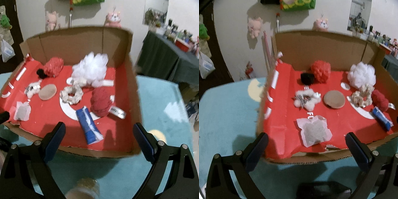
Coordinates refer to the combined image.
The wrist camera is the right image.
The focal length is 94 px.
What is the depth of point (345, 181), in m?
0.121
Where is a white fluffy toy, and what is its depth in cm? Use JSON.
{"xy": [306, 99], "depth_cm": 20.9}
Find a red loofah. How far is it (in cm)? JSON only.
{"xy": [320, 71], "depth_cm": 22.5}
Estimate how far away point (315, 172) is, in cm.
13.5
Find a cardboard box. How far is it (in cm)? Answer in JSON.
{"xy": [322, 47], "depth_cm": 23.1}
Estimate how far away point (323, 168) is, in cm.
14.0
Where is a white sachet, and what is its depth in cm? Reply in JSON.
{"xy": [314, 133], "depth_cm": 16.6}
